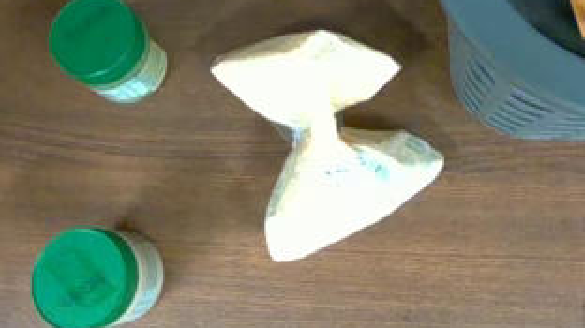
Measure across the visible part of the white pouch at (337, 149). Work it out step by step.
Physical span ≈ 14.4 cm
Edge pixels: (299, 35), (363, 227)
Apparent span = √((363 - 299)² + (227 - 35)²) = 202 px
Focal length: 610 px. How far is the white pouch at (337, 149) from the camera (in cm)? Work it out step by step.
Distance from the camera = focal length × physical span / apparent span = 610 × 14.4 / 202 = 43.5 cm
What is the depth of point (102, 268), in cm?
39.8
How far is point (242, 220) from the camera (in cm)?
47.5
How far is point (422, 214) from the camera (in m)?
0.460
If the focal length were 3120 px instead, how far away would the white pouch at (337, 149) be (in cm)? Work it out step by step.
Distance from the camera = focal length × physical span / apparent span = 3120 × 14.4 / 202 = 222.4 cm
